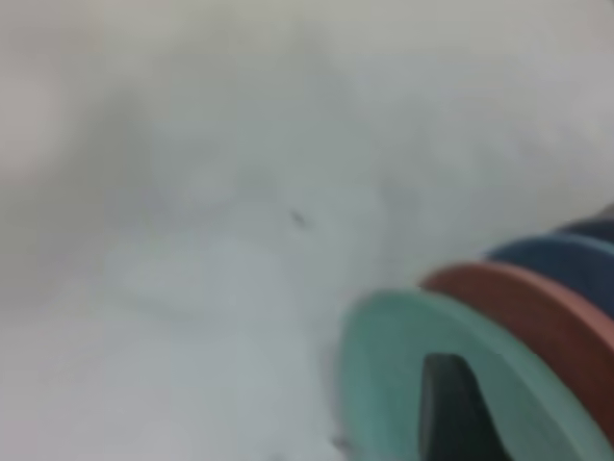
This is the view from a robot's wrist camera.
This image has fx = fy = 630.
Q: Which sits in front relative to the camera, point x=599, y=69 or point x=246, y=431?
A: point x=246, y=431
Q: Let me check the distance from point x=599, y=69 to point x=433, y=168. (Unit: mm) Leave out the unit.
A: 179
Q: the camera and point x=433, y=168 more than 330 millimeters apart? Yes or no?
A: yes
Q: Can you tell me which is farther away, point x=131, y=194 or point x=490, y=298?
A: point x=131, y=194
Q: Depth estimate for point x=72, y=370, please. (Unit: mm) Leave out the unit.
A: 360
